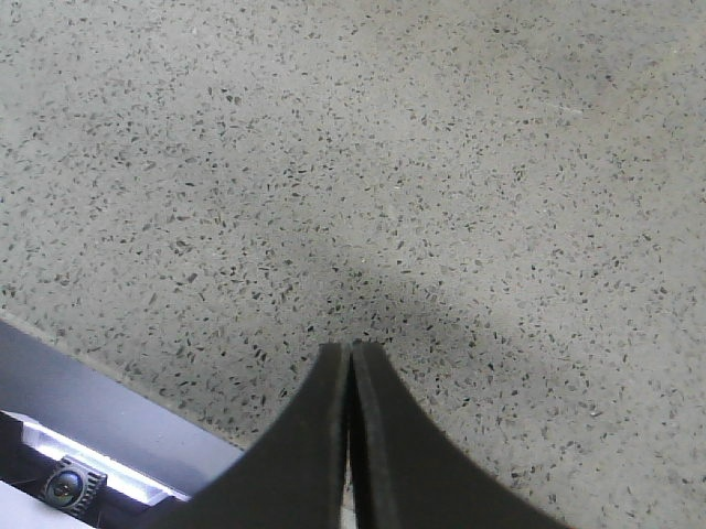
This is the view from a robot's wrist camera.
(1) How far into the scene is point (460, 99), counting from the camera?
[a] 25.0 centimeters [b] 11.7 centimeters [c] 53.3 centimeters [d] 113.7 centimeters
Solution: a
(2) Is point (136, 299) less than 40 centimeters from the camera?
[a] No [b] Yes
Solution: b
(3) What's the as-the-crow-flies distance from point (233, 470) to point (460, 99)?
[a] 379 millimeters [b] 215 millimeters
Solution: b
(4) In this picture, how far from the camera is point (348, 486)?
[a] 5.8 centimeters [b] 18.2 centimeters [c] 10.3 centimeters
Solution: c
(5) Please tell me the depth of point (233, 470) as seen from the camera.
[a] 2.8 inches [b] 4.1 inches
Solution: a
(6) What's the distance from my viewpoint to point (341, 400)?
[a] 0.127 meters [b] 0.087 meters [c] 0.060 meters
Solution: b
